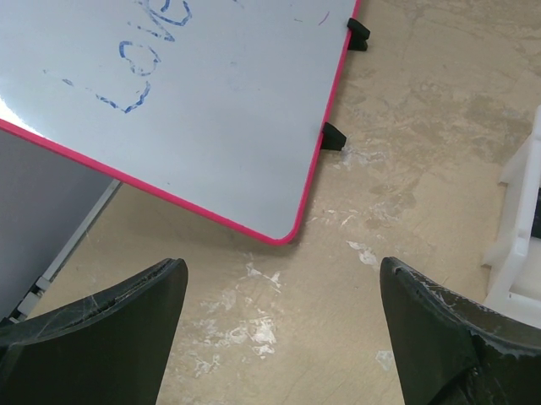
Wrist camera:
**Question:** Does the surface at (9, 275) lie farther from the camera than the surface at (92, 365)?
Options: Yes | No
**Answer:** Yes

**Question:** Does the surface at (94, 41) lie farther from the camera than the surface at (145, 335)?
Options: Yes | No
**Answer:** Yes

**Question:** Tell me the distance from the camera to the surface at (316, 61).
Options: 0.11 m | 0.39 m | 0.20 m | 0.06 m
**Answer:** 0.39 m

